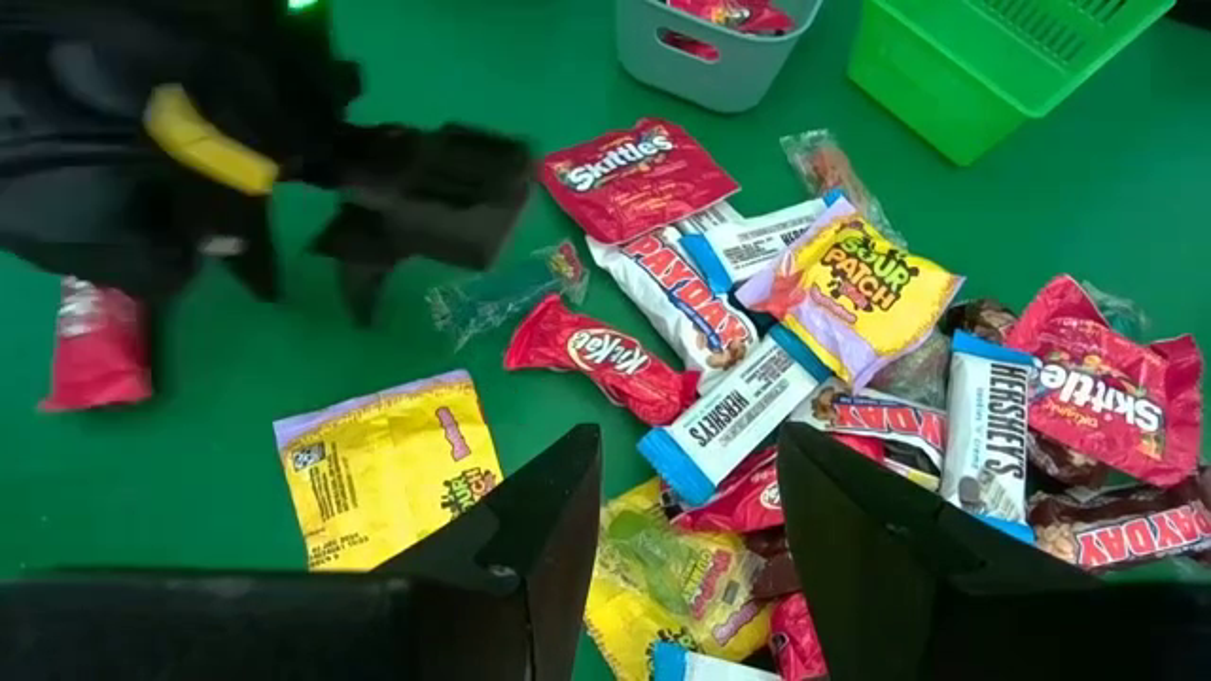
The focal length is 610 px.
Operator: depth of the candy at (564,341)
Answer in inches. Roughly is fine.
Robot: 10 inches, roughly.
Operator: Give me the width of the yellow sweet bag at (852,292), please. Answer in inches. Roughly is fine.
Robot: Roughly 3 inches.
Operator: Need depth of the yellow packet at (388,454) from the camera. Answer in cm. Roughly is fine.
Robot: I'd estimate 24 centimeters.
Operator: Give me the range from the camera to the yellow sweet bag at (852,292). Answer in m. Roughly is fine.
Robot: Close to 0.27 meters.
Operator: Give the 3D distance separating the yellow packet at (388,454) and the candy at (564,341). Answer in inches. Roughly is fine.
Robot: Looks like 3 inches.
